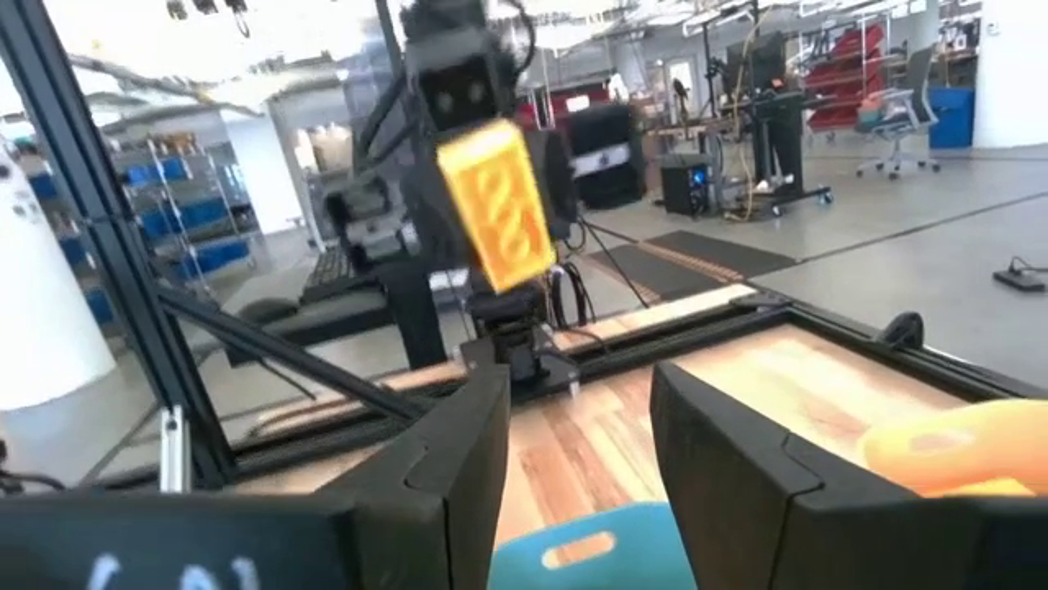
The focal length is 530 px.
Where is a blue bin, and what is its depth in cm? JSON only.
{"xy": [952, 100], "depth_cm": 481.0}
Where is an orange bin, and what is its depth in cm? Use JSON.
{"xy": [970, 451], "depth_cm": 35.3}
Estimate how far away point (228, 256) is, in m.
4.655
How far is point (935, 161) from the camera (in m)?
4.883
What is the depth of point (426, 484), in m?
0.060
